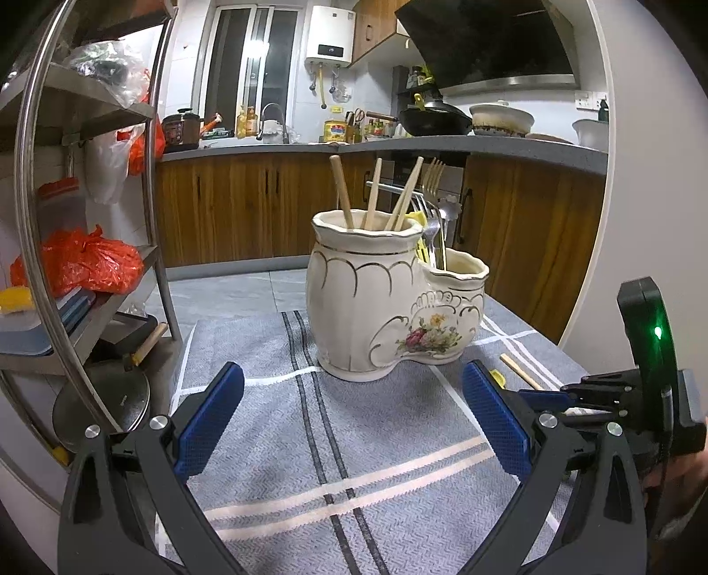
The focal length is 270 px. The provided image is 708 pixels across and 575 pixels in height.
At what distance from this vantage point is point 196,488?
0.118 metres

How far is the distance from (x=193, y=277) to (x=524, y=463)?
177.9cm

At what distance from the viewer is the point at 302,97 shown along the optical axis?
1.696 metres

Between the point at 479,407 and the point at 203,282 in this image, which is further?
the point at 203,282

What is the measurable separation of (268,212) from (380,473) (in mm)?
1553

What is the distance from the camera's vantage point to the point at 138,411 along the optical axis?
0.426 m

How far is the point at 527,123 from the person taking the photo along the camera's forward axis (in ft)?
2.125

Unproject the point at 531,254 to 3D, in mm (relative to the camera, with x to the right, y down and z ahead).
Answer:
(375, -76, 474)

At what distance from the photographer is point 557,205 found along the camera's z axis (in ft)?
1.285

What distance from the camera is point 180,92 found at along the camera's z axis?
124.1 centimetres

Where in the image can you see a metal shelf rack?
[115,304]

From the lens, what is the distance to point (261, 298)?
1.379m

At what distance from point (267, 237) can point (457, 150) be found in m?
1.237

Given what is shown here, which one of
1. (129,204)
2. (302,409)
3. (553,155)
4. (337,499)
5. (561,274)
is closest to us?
(337,499)

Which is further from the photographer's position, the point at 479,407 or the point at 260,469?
the point at 260,469

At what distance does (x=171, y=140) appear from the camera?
116.3cm

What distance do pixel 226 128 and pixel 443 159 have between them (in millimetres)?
1815

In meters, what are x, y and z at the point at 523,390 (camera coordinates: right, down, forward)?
(0.153, 0.088, 0.195)

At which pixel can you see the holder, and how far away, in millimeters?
[389, 305], 190 millimeters
